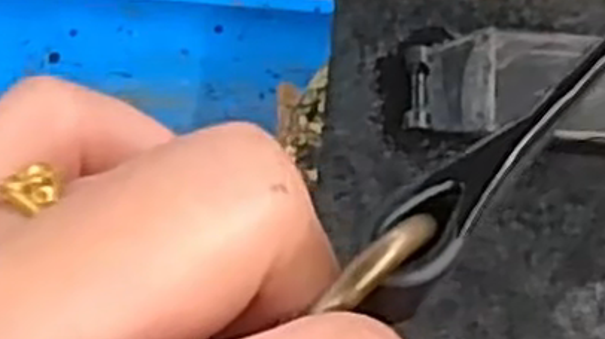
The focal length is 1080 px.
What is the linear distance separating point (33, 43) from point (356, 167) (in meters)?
0.186

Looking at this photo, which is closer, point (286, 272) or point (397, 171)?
point (286, 272)

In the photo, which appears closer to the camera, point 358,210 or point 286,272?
point 286,272

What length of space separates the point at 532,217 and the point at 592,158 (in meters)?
0.035

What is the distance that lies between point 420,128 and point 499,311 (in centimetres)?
8.0

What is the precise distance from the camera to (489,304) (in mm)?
405

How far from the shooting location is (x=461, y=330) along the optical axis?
40.2cm

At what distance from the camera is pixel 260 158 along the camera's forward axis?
0.367 feet

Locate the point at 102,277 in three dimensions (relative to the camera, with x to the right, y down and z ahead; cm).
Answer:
(-1.9, 1.0, 10.4)

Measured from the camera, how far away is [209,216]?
108mm

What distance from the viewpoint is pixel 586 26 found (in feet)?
1.482

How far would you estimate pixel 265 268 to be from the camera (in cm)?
11.2

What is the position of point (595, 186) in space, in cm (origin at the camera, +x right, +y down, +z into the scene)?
(11.6, 0.7, 42.7)

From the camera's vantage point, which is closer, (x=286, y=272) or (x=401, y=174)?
(x=286, y=272)

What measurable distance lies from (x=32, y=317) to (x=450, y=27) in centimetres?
36.6

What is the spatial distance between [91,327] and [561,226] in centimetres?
34.1

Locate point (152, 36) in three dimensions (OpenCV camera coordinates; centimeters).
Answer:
(-7.2, -6.4, 52.1)

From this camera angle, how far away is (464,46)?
1.429ft

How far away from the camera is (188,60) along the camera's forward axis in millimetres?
520
